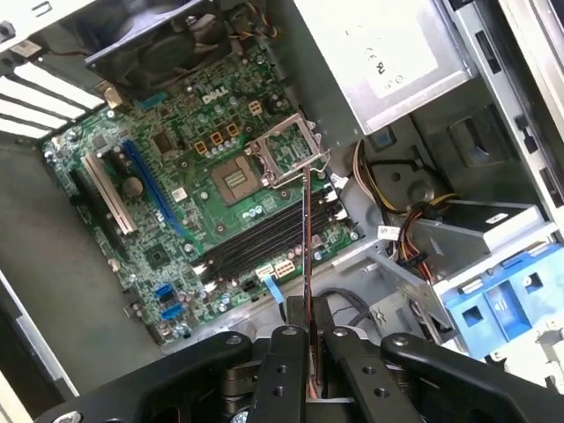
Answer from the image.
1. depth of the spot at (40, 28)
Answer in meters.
It's about 0.192 m away.
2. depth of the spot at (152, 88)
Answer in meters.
It's about 0.289 m away.
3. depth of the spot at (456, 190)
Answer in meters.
It's about 0.348 m away.
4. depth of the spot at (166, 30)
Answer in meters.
It's about 0.225 m away.
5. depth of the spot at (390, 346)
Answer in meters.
It's about 0.108 m away.
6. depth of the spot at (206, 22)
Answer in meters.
It's about 0.236 m away.
